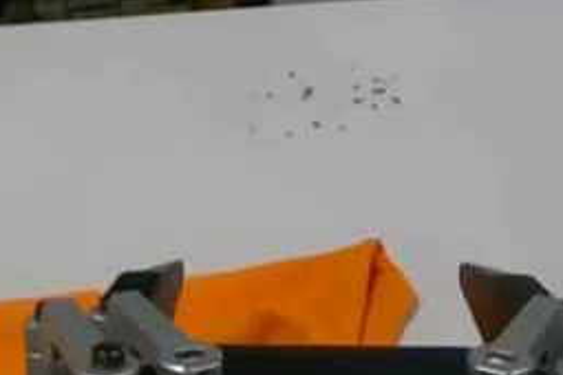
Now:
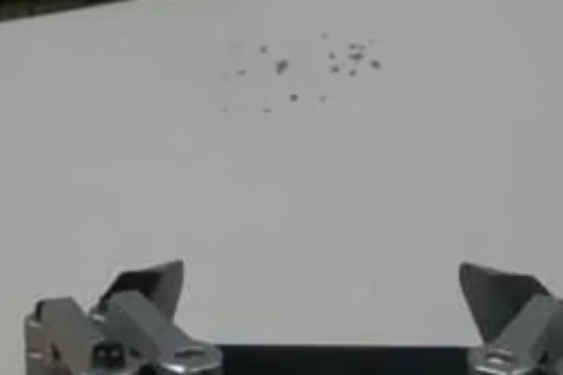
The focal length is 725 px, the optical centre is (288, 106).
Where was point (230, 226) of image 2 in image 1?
[248, 241]
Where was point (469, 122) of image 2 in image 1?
[478, 165]
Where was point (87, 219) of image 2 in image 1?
[115, 221]
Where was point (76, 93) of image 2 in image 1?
[112, 100]
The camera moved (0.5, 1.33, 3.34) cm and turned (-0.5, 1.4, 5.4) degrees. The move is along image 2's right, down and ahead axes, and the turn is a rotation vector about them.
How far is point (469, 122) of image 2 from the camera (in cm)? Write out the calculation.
In image 1: (478, 165)
Lens distortion: small
Without the rotation = (478, 165) rotated by (0.5, -1.4, -5.4) degrees = (463, 141)
Disparity in y = 141 - 122 = 19 px
Pixels from centre = 141 - 106 = 35 px
Depth = (focal length * move down - pixels from centre * move ahead) / disparity = (725 * 1.33 - 35 * 3.34) / 19 = (964.25 - 116.9) / 19 = 847.35 / 19 = 44.6 cm
